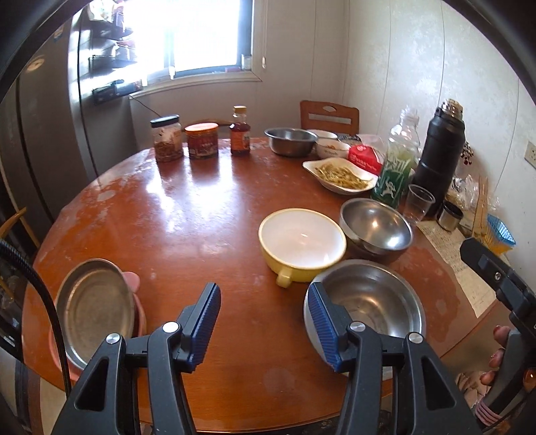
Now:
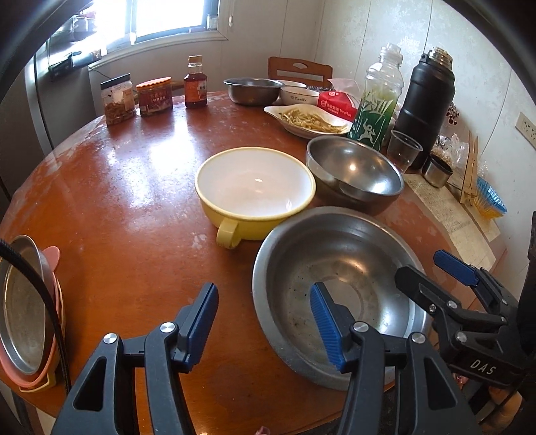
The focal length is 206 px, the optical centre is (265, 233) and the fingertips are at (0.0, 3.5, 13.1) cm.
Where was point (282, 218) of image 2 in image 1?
[322, 268]
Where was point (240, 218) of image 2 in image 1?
[293, 267]
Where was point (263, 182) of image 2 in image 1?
[307, 238]
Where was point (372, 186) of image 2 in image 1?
[388, 241]
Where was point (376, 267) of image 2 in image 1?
[387, 303]
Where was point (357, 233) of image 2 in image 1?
[374, 278]
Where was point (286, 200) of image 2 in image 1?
[324, 254]
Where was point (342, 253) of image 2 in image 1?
[363, 292]
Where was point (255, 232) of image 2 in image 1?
[303, 277]
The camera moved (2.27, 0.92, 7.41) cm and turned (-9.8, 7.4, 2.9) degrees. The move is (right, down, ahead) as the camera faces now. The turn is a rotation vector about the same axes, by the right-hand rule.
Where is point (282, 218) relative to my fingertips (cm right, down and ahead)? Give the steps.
Same point in image 1: (322, 268)
Lens distortion: too large to triangulate
Estimated depth ~ 15.7 cm
Right of the camera = (x - centre x) * depth / focal length = (282 - 265) * 15.7 / 206 = 1.3 cm
Down from the camera = (y - centre y) * depth / focal length = (218 - 233) * 15.7 / 206 = -1.1 cm
From the fingertips = (right, down, depth) - fingertips = (1.3, -1.1, 15.7) - (0.0, 3.5, 13.1) = (1.3, -4.6, 2.6) cm
Between the fingers? no
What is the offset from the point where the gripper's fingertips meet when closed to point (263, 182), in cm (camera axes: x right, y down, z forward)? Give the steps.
Same point in image 1: (307, 238)
Lens distortion: too large to triangulate
Estimated depth ~ 22.9 cm
Right of the camera ~ -0.3 cm
Down from the camera ~ -5.9 cm
From the fingertips = (right, down, depth) - fingertips = (-0.3, -5.9, 22.9) - (0.0, 3.5, 13.1) = (-0.3, -9.4, 9.8) cm
Between the fingers? no
